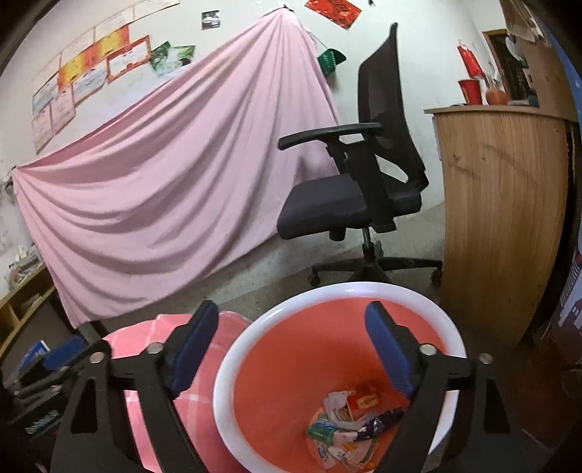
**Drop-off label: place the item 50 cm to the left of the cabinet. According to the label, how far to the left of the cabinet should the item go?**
It should go 50 cm to the left of the cabinet.

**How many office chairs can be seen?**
There is one office chair.

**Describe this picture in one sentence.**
A gripper's black jaws frame a round, white-rimmed container with a few items inside, in a room with an office chair, pink cloth hung along the wall and a wooden cabinet.

**Checking: how far is the point at <447, 176> from my camera right now in cm?**
about 48.7 cm

